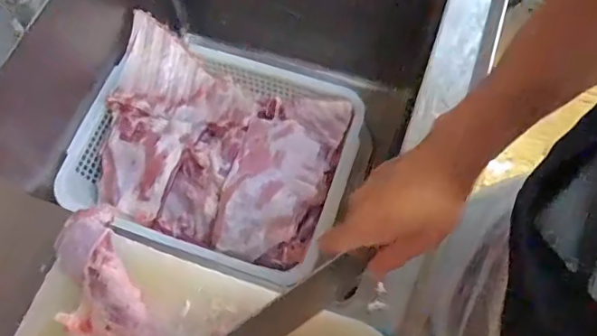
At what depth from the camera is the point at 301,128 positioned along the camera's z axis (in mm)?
873

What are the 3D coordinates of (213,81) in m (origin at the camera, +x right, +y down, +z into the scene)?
(-0.157, -0.160, 0.946)

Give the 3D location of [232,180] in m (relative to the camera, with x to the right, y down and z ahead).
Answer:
(-0.104, 0.019, 0.807)

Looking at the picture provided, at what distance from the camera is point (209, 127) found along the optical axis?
0.897 m

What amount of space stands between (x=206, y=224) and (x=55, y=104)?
33.8 centimetres

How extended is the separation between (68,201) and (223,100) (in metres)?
0.311

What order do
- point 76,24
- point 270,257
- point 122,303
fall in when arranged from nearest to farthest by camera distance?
1. point 122,303
2. point 270,257
3. point 76,24

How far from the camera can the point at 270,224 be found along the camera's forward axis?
822mm

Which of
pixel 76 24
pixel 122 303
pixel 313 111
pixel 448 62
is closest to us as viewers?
pixel 122 303

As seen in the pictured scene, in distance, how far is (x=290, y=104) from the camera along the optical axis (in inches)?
36.03

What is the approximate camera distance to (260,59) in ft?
3.518

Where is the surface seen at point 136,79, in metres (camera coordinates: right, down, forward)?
(-0.298, -0.162, 0.938)

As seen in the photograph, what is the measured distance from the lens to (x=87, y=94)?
921mm

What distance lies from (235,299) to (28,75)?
2.023ft

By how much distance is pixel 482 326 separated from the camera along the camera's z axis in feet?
1.166

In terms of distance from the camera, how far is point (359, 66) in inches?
40.24

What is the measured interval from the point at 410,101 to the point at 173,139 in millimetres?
487

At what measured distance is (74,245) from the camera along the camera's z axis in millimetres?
504

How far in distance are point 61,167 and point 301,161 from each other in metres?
0.403

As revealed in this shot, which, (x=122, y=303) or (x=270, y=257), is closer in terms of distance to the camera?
(x=122, y=303)

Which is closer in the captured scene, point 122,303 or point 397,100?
point 122,303

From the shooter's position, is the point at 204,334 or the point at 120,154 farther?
the point at 120,154

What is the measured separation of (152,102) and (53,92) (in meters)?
0.175
